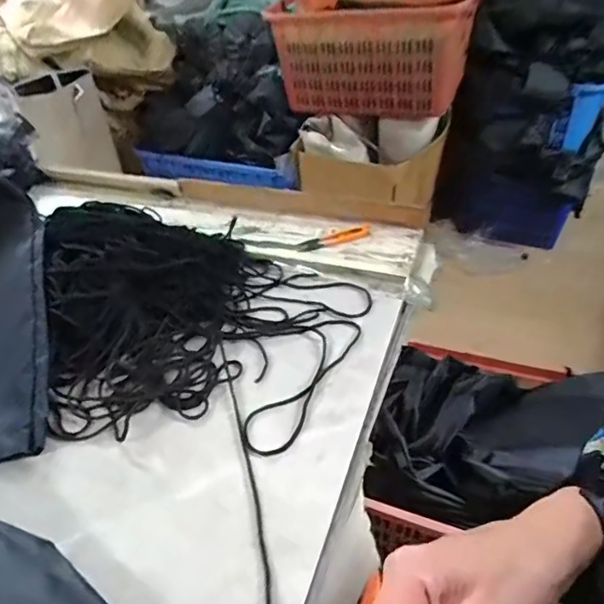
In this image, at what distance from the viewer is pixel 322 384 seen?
1.699 ft

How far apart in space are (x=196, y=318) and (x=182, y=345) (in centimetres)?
3.7

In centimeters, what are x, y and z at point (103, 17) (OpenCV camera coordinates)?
(-64.3, -92.2, 169.3)

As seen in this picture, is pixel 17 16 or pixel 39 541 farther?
pixel 17 16

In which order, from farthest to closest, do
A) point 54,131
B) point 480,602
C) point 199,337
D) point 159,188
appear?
point 54,131, point 159,188, point 199,337, point 480,602

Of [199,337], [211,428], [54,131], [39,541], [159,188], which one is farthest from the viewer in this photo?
[54,131]

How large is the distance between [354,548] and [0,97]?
69.78 inches

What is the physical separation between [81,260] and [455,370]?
29.01 inches

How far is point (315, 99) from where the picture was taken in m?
1.598

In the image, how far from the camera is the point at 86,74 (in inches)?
63.35

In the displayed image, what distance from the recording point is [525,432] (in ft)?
3.101

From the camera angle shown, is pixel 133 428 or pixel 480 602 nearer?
pixel 480 602

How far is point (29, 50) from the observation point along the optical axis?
62.83 inches

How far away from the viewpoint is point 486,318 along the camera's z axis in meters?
1.834

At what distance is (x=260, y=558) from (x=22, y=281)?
405 mm

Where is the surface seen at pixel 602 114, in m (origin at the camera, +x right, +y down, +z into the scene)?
(0.907, -0.565, 1.576)

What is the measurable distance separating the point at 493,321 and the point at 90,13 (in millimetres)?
1692

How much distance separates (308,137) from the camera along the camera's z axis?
1.455 meters

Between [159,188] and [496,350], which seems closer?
[159,188]

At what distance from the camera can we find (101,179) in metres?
0.831

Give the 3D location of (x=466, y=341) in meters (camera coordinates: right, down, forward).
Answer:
(0.597, 0.144, 1.899)

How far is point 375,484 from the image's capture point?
858 mm

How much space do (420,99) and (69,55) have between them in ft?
3.567
